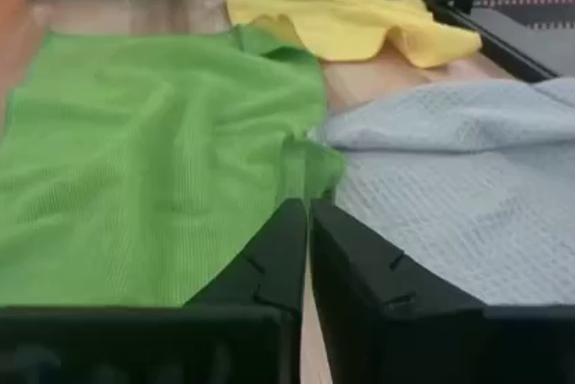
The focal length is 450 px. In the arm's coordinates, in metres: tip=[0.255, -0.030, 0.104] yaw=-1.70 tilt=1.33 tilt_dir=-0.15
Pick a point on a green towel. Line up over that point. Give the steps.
Green towel: pixel (154, 154)
Going straight down, the gripper lands: below the picture
Gap right in the picture ≈ -0.081 m
Gap up in the picture ≈ 0.189 m
Picture right, in the arm's axes = (cos(yaw), sin(yaw)) = (cos(-1.70), sin(-1.70)) = (-0.129, -0.992)
Picture up, in the arm's axes = (-sin(yaw), cos(yaw)) = (0.992, -0.129)
Move = gap right × picture right + gap up × picture up = -0.081 × (-0.129, -0.992) + 0.189 × (0.992, -0.129) = (0.198, 0.056) m
New position = tip + move = (0.255, -0.030) + (0.198, 0.056) = (0.453, 0.026) m
Distance to move = √(0.198² + 0.056²) = 0.206 m
Lined up before the move (within 0.02 m)? 0.206 ≥ 0.02, so no
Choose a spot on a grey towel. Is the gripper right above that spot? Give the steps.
Grey towel: pixel (532, 189)
Going straight down, the gripper lands: below the picture
Gap right in the picture ≈ 0.186 m
Gap up in the picture ≈ 0.156 m
Picture right, in the arm's axes = (cos(yaw), sin(yaw)) = (cos(-1.70), sin(-1.70)) = (-0.129, -0.992)
Picture up, in the arm's axes = (-sin(yaw), cos(yaw)) = (0.992, -0.129)
Move = gap right × picture right + gap up × picture up = 0.186 × (-0.129, -0.992) + 0.156 × (0.992, -0.129) = (0.131, -0.205) m
New position = tip + move = (0.255, -0.030) + (0.131, -0.205) = (0.386, -0.235) m
Distance to move = √(0.131² + (-0.205)²) = 0.243 m
Lined up (within 0.02 m)? 0.243 ≥ 0.02, so no
